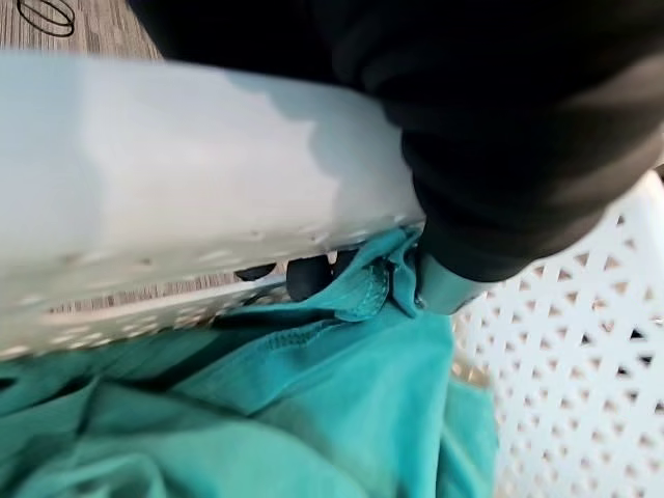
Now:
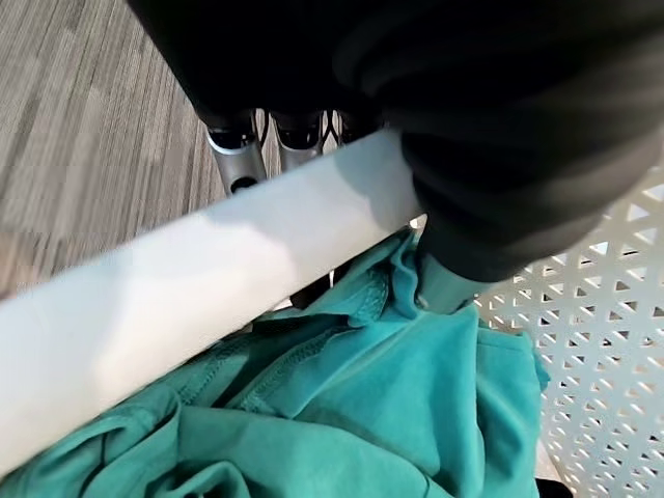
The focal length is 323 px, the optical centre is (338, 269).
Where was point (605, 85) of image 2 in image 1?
on the gripper
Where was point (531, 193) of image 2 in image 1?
on the gripper
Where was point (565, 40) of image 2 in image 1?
on the gripper
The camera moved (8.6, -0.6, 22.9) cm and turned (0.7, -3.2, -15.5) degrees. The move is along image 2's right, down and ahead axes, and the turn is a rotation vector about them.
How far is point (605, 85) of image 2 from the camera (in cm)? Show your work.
Match in image 1: it moves with the camera, so can't triangulate
Depth ≈ 4.3 cm
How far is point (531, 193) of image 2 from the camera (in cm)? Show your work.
Match in image 1: it moves with the camera, so can't triangulate
Depth ≈ 5.8 cm
